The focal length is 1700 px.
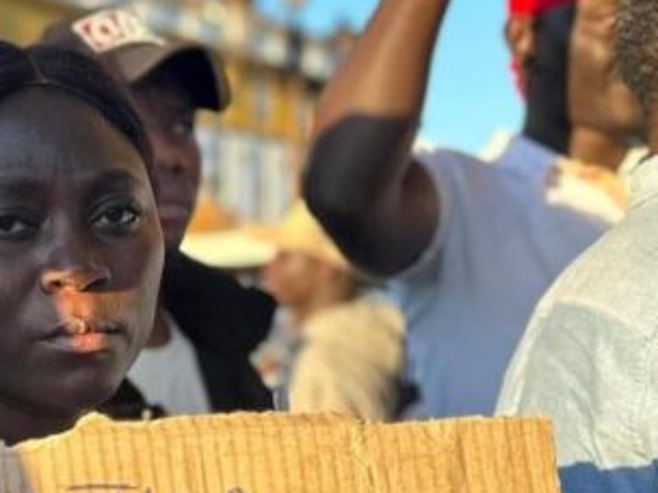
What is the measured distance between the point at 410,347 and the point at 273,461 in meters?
1.63

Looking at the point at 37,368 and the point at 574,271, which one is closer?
the point at 37,368

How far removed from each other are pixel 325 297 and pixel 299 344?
347mm

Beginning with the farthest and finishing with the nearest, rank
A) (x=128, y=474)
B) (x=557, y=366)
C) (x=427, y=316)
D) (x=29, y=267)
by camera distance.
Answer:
(x=427, y=316) → (x=557, y=366) → (x=29, y=267) → (x=128, y=474)

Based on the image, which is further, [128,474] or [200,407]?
[200,407]

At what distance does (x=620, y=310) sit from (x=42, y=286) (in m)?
0.62

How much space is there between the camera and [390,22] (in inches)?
102

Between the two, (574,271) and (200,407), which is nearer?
(574,271)

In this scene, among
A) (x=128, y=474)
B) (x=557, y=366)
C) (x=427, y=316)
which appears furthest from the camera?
(x=427, y=316)

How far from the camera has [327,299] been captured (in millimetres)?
6375

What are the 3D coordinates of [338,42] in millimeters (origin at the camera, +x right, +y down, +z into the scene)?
(64, -1484, 12551)

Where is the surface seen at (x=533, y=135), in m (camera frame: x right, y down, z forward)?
(0.37, -0.20, 3.21)

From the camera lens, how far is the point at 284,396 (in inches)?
104

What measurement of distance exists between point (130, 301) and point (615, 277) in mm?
541

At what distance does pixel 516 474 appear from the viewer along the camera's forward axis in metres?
1.58

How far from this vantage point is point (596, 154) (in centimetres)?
314

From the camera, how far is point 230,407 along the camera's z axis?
9.79 feet

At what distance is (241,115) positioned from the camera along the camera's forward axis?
67.5 m

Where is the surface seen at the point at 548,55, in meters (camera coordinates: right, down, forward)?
(0.39, -0.34, 3.12)

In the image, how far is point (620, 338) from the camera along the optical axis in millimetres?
1847

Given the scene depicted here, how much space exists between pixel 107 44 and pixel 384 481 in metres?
1.79

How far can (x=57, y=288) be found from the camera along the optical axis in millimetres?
1656

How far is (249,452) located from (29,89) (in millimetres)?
512
